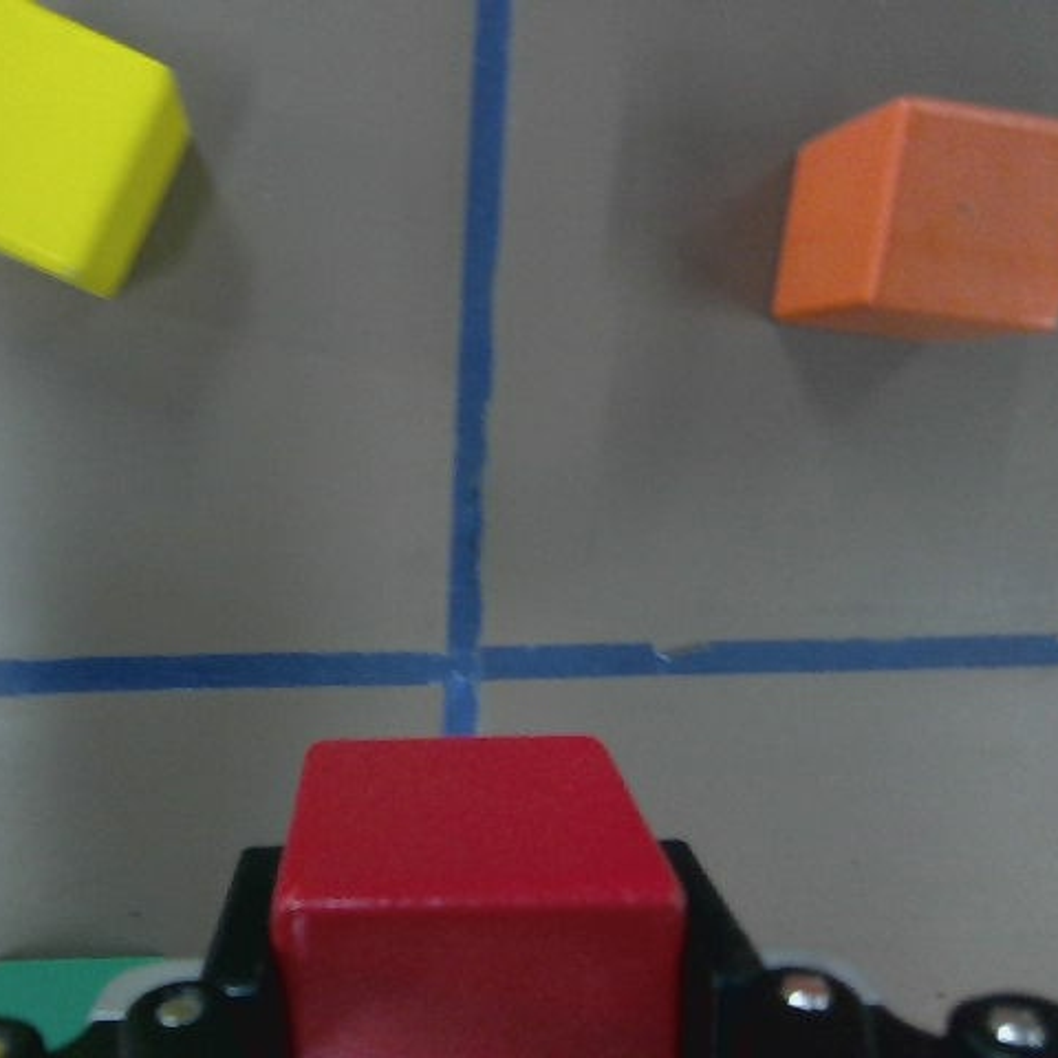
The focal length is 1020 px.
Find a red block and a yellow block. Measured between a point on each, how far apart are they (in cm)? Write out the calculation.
Red block: pixel (479, 902), depth ~ 12.5 cm
Yellow block: pixel (29, 133), depth ~ 21.7 cm
Gap across the image ~ 15.6 cm
Depth gap = 21.7 - 12.5 = 9.2 cm
Straight-line distance = sqrt(gap across the image**2 + depth gap**2) = sqrt(15.6**2 + 9.2**2) = 18.1 cm
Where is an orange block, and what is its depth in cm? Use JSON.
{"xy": [935, 210], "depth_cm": 23.6}
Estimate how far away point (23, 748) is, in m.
0.280
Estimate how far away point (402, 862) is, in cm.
13.3
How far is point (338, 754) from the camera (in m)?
0.165
